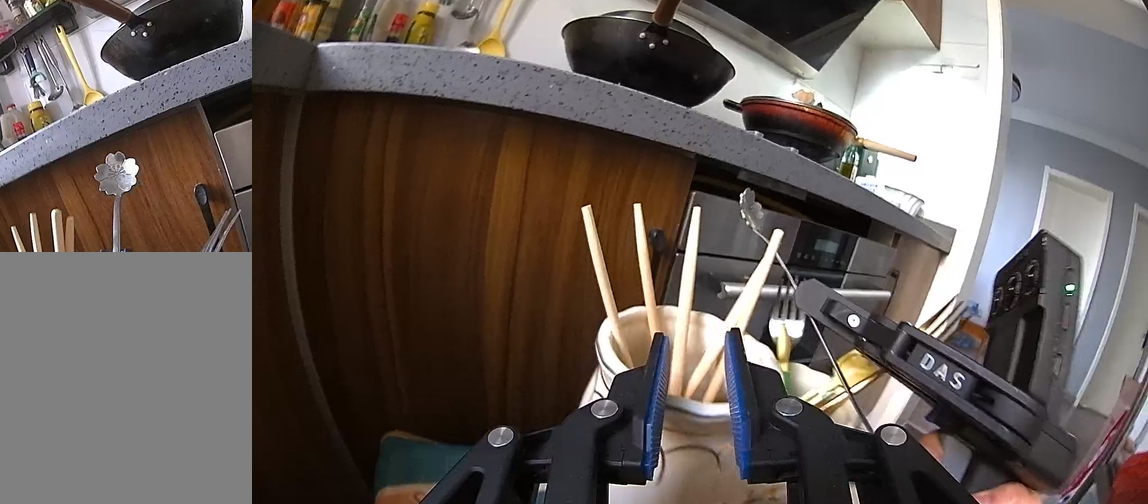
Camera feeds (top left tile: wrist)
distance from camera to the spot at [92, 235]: 37 centimetres.
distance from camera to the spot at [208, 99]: 34 centimetres.
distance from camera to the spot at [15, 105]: 103 centimetres.
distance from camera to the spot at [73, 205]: 38 centimetres.
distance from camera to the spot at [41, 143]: 35 centimetres.
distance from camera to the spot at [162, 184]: 34 centimetres.
